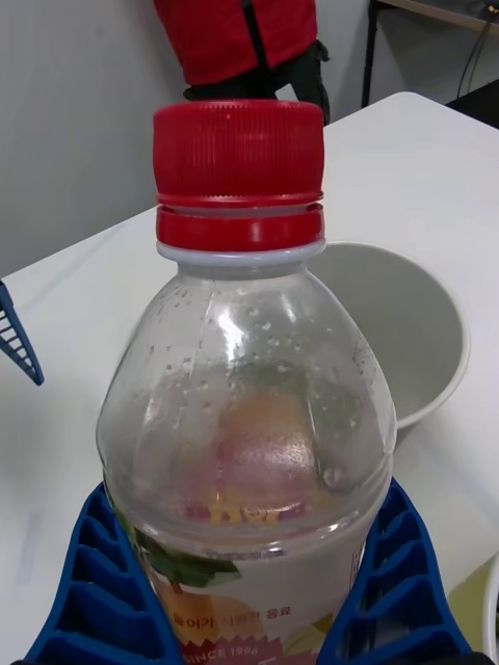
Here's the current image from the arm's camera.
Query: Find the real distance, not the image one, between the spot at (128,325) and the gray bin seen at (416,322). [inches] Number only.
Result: 17.9
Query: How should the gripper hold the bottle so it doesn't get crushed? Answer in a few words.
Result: Grip the sides gently
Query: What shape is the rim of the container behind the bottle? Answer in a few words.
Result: Round, like a circle
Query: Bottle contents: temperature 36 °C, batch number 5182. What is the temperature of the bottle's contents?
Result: The bottle's contents are at 36 °C.
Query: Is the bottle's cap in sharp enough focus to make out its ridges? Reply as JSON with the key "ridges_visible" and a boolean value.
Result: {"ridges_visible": true}
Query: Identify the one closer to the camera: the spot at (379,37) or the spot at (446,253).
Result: spot at (446,253)
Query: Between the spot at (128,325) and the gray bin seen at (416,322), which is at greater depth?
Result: spot at (128,325)
